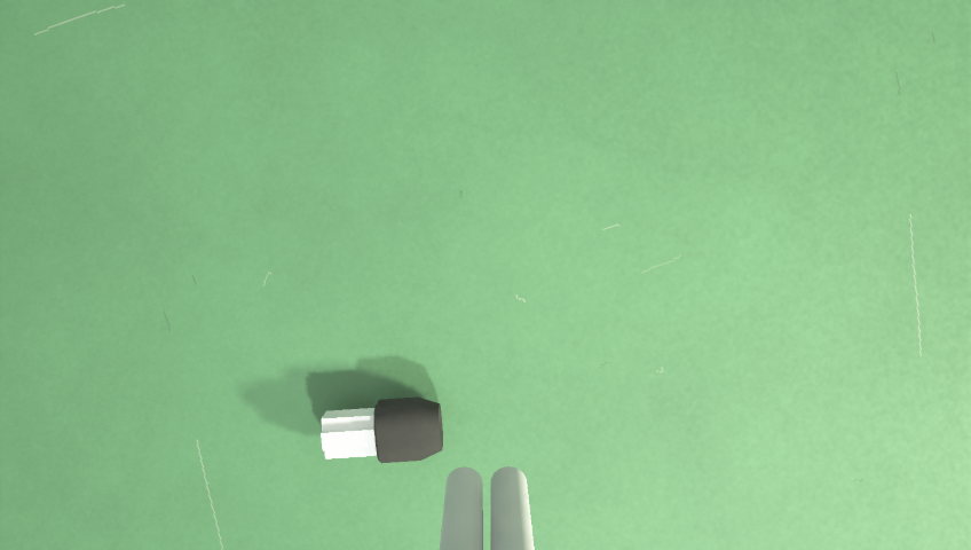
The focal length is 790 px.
TCP to the plug along tool axis: 96 millimeters
the surface at (x=688, y=126) along-axis offset from the fingertips: 114 millimeters
the surface at (x=113, y=328) side relative to gripper (left/right): Left
jaw tips to the surface at (x=346, y=95) forward along the gripper's pointing direction: 115 millimeters
